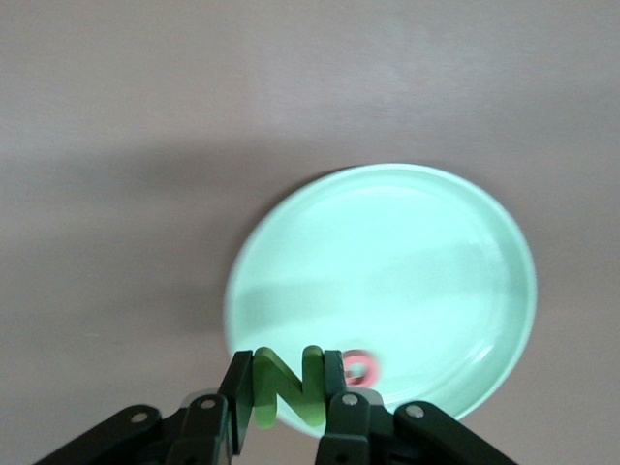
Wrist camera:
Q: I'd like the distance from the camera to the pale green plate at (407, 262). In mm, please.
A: Maybe 255 mm.
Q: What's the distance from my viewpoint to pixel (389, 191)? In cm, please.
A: It's 23.9 cm away.
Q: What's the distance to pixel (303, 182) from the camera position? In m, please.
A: The depth is 0.240 m.
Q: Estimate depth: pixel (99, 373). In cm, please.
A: The camera is 26.8 cm from pixel (99, 373).
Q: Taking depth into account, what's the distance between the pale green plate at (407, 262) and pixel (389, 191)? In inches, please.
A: roughly 2.0 in
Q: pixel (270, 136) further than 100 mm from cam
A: Yep
